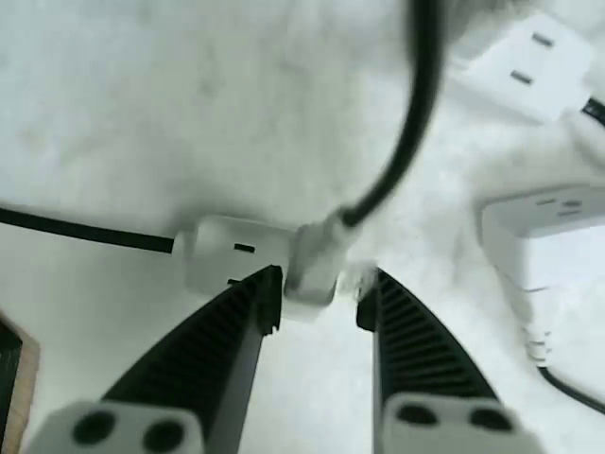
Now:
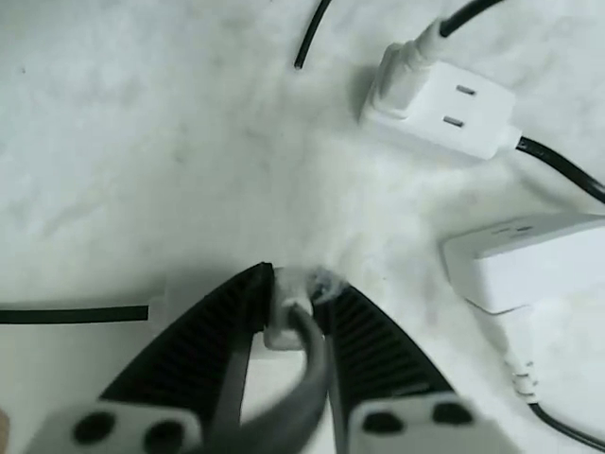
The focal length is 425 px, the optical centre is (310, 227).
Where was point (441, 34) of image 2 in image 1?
out of view
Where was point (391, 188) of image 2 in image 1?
[436, 142]
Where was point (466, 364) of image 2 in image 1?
[484, 325]
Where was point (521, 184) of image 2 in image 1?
[574, 148]
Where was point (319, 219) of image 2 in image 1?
[354, 170]
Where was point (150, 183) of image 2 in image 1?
[174, 114]
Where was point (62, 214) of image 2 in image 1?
[79, 142]
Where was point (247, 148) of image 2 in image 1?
[281, 83]
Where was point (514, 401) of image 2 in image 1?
[524, 361]
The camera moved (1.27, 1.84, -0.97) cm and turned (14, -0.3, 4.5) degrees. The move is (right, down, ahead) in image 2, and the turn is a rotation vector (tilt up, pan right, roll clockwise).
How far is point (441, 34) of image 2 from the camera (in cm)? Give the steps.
In image 1: out of view, so can't triangulate
Depth by eye ≈ 10.6 cm
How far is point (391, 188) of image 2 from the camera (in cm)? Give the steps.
In image 1: (436, 142)
Lens distortion: small
Without the rotation = (436, 142) rotated by (-14, 0.3, -4.5) degrees = (433, 237)
Parallax in y = 237 - 188 = 49 px
Pixels from centre = 237 - 227 = 10 px
Depth = (focal length · move down - pixels from centre · move ahead) / parallax = (425 · 1.84 - 10 · (-0.97)) / 49 = (782 - (-9.7)) / 49 = 791.7 / 49 = 16.2 cm
